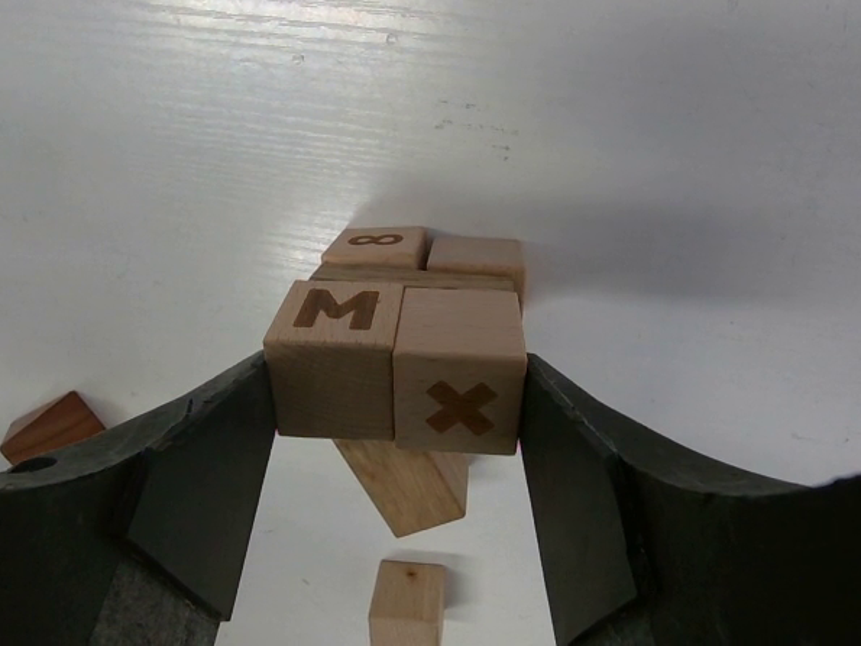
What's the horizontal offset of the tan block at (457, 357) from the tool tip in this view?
1.4 cm right
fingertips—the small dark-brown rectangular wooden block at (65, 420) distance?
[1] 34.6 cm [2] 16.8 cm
2
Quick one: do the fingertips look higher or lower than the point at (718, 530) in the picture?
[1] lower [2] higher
2
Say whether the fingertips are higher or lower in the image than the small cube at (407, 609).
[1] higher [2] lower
1
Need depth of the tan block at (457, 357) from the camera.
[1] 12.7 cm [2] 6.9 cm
1
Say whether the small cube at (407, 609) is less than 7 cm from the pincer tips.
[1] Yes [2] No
2
